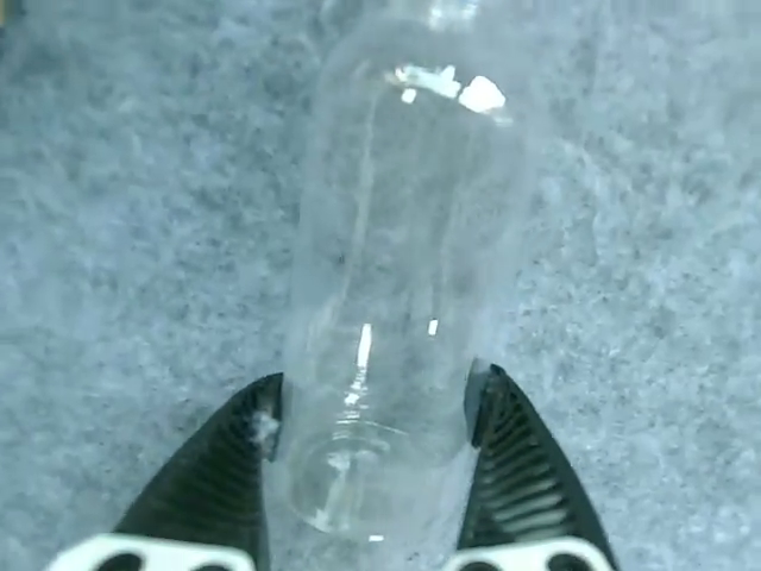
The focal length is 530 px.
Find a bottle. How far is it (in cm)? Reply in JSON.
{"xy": [419, 157], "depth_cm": 11.8}
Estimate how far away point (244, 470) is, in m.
0.093
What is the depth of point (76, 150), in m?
0.112
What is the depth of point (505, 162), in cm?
11.9
